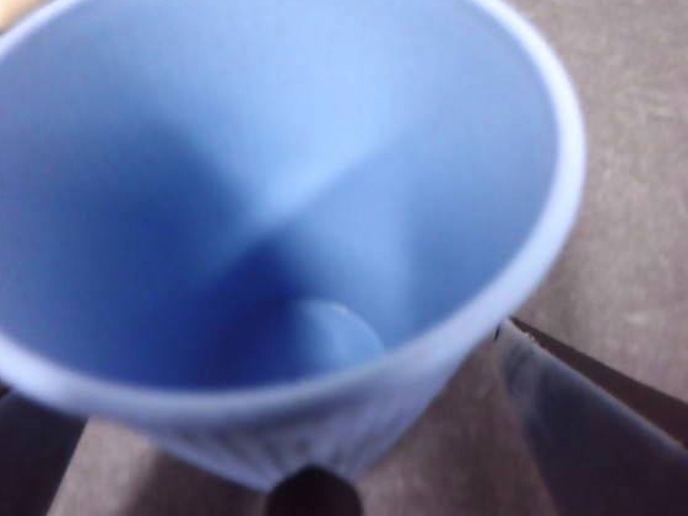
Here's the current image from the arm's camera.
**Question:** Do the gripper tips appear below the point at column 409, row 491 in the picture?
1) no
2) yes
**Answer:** 1

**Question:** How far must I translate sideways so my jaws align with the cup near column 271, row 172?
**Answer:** 0.8 cm left

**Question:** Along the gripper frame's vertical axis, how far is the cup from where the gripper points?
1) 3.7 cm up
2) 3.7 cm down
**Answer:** 1

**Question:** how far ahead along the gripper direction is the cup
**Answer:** 0.7 cm

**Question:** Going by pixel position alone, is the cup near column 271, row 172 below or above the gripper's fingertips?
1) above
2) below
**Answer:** 1

